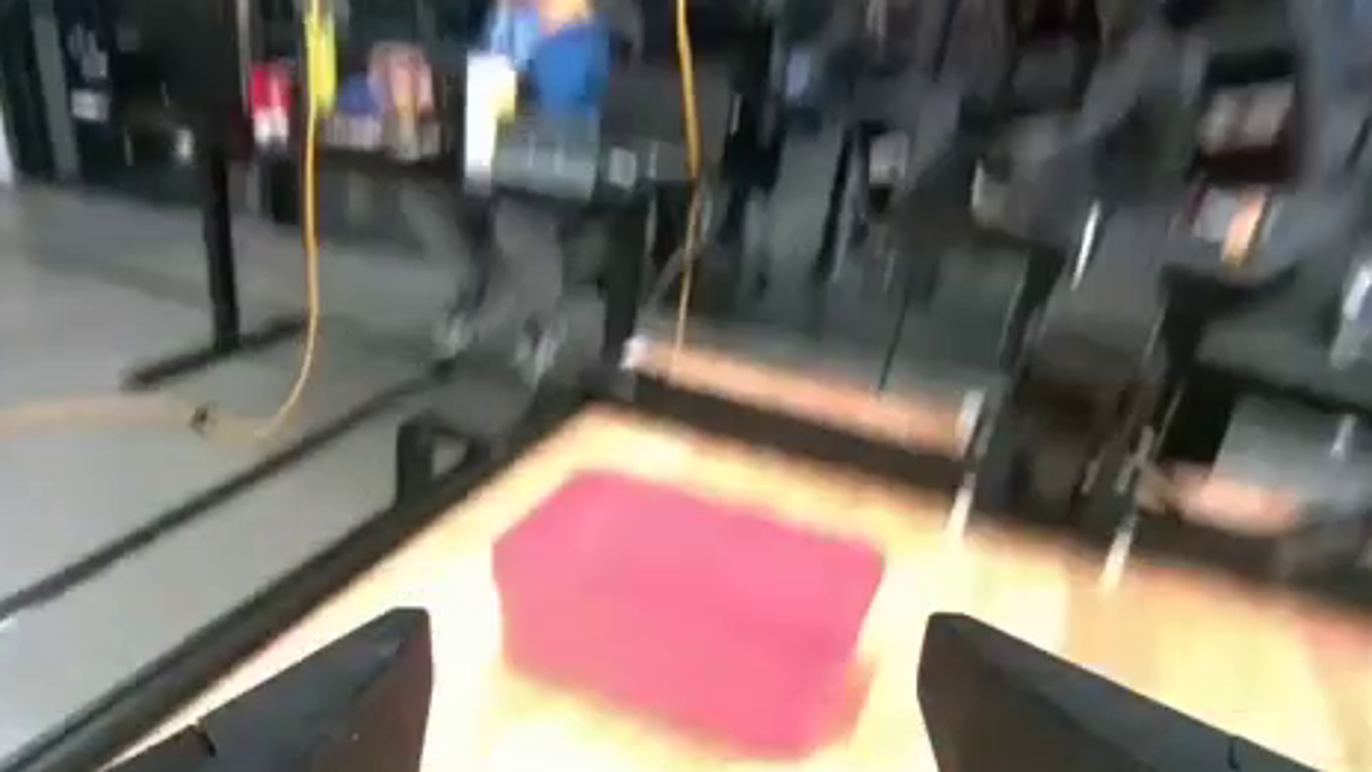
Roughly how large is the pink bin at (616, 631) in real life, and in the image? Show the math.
Physical span ≈ 17.9 cm
Opposite edges: (495, 556), (855, 663)
Span in pixels = √((855 − 495)² + (663 − 556)²) = 376 px
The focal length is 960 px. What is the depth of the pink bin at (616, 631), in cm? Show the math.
Distance = focal length × physical span ÷ span in pixels = 960 × 17.9 ÷ 376 = 45.7 cm
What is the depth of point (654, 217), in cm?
210.7
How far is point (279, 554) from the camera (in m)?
2.02
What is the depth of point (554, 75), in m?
2.09
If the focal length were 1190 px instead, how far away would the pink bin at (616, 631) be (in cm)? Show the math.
Distance = focal length × physical span ÷ span in pixels = 1190 × 17.9 ÷ 376 = 56.7 cm
